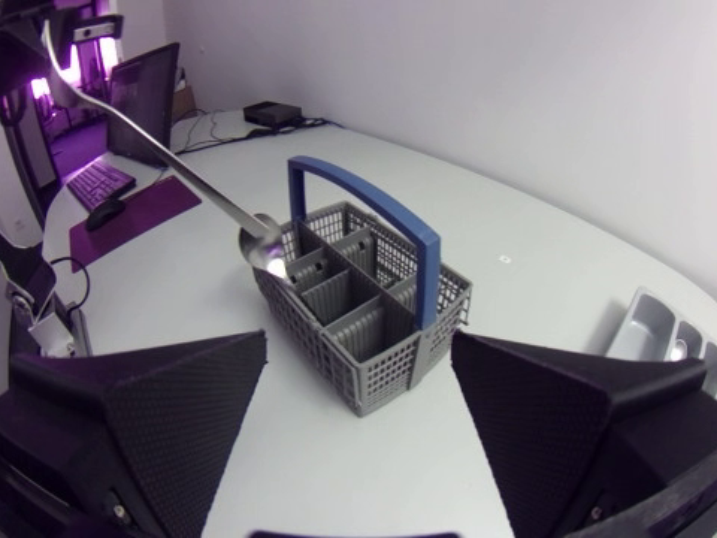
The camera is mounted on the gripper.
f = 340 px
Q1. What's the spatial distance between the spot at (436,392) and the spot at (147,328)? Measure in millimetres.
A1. approx 418 mm

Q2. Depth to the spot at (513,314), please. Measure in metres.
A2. Approximately 0.446 m.

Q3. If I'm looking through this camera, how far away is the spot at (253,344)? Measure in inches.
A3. Its depth is about 3.7 in.

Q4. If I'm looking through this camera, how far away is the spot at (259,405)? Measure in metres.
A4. Its depth is about 0.357 m.

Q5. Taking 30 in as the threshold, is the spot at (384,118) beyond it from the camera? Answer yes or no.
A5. yes

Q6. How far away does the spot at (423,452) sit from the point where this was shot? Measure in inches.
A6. It's 12.3 in away.

